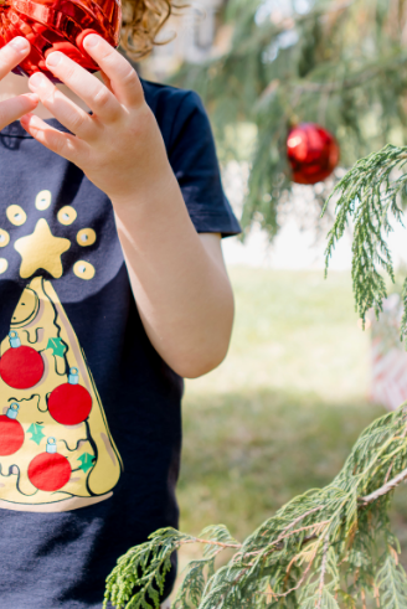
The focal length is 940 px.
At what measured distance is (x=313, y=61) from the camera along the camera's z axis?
258cm

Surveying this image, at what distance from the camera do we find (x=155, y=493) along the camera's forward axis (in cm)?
131

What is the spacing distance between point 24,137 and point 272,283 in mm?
5318

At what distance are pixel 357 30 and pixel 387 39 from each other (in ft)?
0.30

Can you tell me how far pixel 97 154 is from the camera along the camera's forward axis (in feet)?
3.42

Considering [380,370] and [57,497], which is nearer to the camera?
[57,497]

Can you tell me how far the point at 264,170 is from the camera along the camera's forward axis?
7.01 feet

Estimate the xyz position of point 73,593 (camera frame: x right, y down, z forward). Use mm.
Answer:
(-167, 370, 1225)

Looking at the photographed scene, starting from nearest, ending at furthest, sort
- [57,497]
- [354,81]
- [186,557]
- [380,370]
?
[57,497], [354,81], [186,557], [380,370]

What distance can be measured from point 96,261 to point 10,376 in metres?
0.19

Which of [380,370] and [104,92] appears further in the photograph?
[380,370]

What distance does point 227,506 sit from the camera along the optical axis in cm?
300

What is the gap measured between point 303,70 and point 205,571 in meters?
1.74

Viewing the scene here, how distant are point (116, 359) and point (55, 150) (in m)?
0.33

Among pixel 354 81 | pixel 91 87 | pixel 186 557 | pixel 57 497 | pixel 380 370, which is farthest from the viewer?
pixel 380 370

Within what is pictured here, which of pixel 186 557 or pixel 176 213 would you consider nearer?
pixel 176 213

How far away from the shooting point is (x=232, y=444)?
11.8ft

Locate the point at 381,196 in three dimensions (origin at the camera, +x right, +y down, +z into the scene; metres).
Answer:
(0.18, -0.11, 0.95)

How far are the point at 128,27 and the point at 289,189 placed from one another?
0.72 meters

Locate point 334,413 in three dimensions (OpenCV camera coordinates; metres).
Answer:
(0.53, 0.44, 3.91)

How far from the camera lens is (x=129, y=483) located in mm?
1279

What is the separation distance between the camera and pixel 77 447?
4.06 ft

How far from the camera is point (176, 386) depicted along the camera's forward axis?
137 cm
